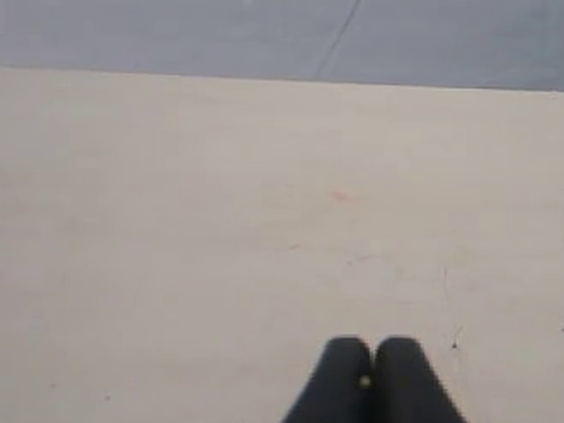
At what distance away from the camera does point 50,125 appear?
647 millimetres

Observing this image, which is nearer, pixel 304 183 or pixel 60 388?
pixel 60 388

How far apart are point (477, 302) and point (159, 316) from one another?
0.555ft

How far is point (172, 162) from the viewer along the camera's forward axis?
1.941ft

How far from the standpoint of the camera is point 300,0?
29.71 inches

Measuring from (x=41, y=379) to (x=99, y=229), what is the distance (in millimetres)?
130

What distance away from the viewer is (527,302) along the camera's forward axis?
0.446 m

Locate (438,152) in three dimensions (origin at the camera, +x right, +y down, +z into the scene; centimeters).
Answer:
(11.3, -4.2, 59.5)

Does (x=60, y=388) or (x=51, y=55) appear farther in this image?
(x=51, y=55)

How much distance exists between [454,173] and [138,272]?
0.735 ft

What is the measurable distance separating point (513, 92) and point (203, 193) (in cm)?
28.9

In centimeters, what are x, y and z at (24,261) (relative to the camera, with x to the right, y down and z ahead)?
(-14.4, 2.8, 49.7)

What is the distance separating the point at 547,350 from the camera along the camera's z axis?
0.413 meters

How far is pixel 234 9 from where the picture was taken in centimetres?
76.5

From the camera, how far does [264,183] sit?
1.847 feet

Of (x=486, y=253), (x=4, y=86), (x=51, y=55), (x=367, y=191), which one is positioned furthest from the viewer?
(x=51, y=55)

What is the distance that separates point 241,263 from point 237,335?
0.063 meters

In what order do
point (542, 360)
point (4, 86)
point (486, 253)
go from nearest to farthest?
point (542, 360) → point (486, 253) → point (4, 86)

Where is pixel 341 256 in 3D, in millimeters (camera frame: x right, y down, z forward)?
(35, 26, 491)

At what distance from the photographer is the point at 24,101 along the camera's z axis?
0.688m

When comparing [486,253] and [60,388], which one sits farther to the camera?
[486,253]

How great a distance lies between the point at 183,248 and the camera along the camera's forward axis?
1.650ft
